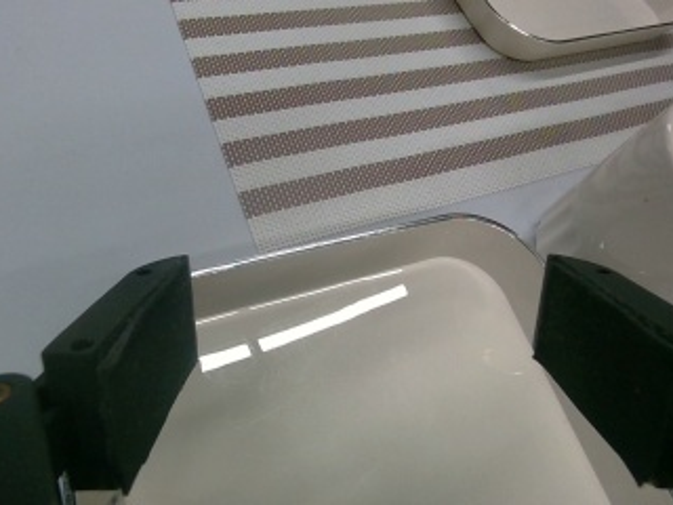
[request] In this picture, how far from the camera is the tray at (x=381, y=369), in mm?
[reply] ~151mm
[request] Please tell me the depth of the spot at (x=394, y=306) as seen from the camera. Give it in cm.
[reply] ~16.1cm
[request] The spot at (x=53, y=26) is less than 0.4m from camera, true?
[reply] yes
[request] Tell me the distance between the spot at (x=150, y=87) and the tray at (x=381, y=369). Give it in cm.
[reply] ~13.9cm
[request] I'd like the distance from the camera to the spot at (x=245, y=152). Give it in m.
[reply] ~0.176m
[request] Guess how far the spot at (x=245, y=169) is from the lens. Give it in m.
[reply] ~0.172m
